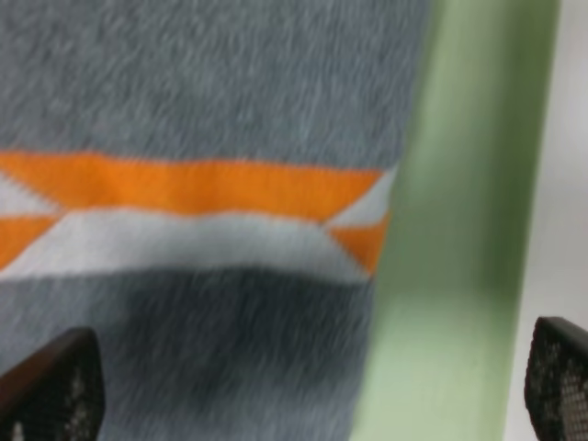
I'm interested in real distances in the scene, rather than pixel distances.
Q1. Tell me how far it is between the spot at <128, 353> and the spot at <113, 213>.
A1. roughly 0.038 m

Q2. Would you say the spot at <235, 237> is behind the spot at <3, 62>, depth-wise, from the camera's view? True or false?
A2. true

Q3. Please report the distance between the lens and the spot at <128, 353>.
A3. roughly 0.147 m

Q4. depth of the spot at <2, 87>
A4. roughly 0.123 m

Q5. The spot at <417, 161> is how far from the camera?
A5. roughly 0.177 m

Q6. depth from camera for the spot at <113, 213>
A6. roughly 0.137 m

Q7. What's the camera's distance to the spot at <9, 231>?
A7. roughly 0.132 m

